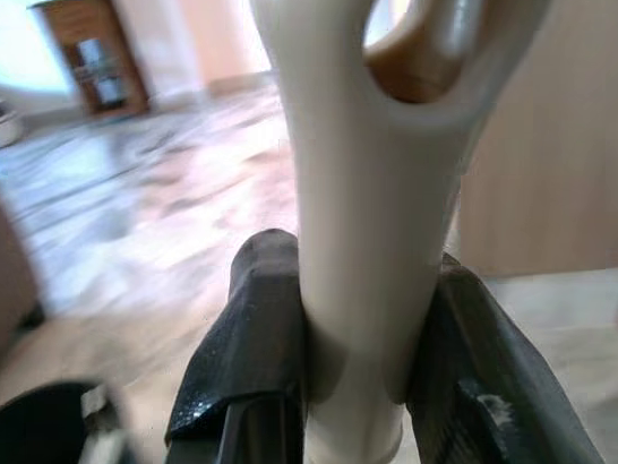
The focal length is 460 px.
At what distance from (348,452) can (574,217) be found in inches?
39.91

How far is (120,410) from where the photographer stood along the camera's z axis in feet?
2.160

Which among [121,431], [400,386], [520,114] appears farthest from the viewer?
[520,114]

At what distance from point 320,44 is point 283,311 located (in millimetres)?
40

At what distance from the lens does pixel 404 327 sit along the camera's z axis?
7.0 cm

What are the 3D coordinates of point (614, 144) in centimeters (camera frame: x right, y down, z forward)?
(57.2, -16.4, 84.6)

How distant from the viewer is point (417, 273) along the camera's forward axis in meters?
0.064

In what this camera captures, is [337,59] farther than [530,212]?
No

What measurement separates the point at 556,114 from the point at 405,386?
896mm

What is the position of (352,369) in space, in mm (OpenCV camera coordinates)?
(7, 22, 74)

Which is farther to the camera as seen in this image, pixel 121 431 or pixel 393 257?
pixel 121 431

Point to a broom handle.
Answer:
[367,185]

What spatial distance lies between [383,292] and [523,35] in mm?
51

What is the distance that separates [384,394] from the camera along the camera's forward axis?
0.081m

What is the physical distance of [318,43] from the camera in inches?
2.65

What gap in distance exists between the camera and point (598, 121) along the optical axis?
829 mm

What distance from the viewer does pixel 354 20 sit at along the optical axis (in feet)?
0.198

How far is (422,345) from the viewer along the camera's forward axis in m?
0.078
